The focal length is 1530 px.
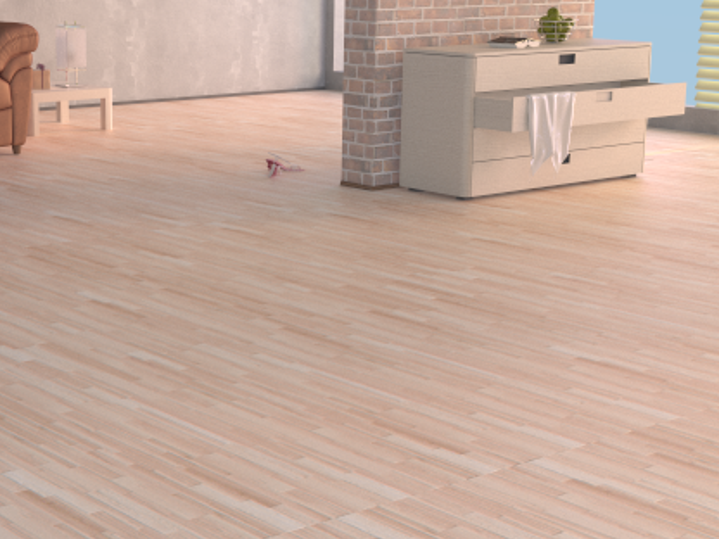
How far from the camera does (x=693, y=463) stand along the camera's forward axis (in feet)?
10.7

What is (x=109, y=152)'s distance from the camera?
7.77m

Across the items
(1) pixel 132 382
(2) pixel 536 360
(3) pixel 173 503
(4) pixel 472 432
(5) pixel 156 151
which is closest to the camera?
(3) pixel 173 503

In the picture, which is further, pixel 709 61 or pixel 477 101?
pixel 709 61

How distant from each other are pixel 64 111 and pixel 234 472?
247 inches

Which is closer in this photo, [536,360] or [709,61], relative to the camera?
[536,360]

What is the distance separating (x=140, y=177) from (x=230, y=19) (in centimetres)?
380

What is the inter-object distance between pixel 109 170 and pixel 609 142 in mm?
2300

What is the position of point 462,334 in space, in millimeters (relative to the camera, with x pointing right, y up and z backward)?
(281, -180, -4272)

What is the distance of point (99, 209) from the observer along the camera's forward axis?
612 centimetres

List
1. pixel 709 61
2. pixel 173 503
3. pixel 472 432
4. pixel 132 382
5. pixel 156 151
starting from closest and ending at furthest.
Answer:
pixel 173 503 → pixel 472 432 → pixel 132 382 → pixel 156 151 → pixel 709 61

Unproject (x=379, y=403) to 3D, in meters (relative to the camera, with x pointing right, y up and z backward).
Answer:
(0.04, -0.32, -3.61)

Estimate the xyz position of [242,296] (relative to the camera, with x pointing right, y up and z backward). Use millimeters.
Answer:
(-358, -82, -4670)

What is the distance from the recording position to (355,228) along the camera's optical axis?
5.80m

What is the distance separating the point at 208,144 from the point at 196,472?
204 inches

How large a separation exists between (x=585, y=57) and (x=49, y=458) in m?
4.18

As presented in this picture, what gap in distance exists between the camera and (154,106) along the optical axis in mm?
9986

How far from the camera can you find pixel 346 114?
6.75 meters

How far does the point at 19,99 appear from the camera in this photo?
7592mm

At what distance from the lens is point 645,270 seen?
516 centimetres

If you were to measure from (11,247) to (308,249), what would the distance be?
105 centimetres

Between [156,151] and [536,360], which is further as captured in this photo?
[156,151]

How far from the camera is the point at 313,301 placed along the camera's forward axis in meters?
4.62
